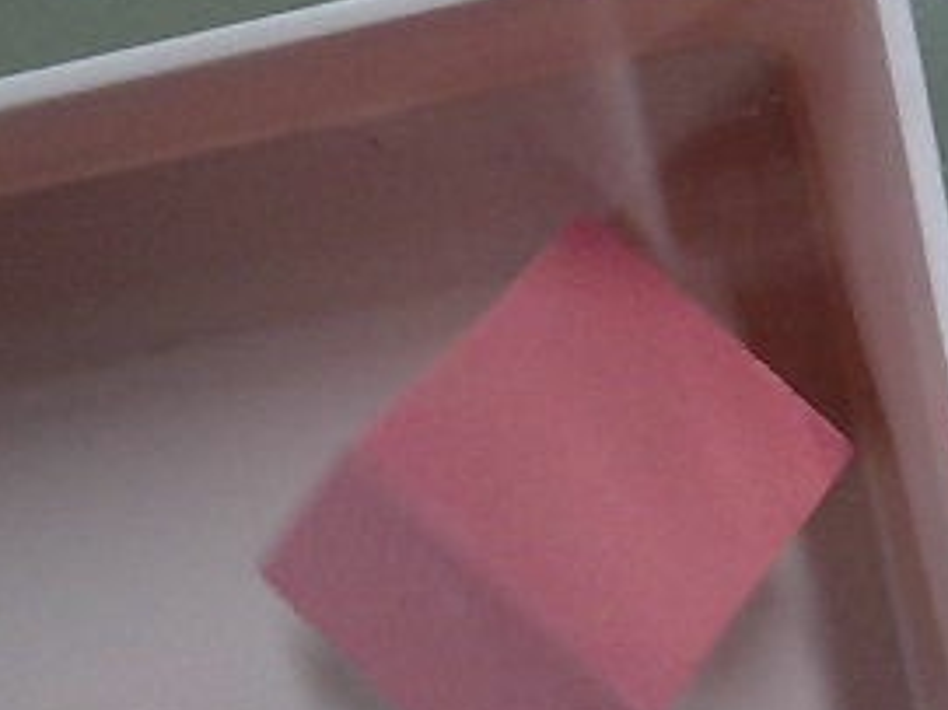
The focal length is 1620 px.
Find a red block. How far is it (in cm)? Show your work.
Position in the image: (550, 526)
Edge pixels: (396, 705), (729, 336)
Apparent size = sqrt((729 - 396)**2 + (705 - 336)**2) = 497 px
Actual size ~ 8.4 cm
Distance from the camera = focal length * actual size / apparent size = 1620 * 8.4 / 497 = 27.4 cm
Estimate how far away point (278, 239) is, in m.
0.32
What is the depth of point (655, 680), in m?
0.26
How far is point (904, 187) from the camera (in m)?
0.22
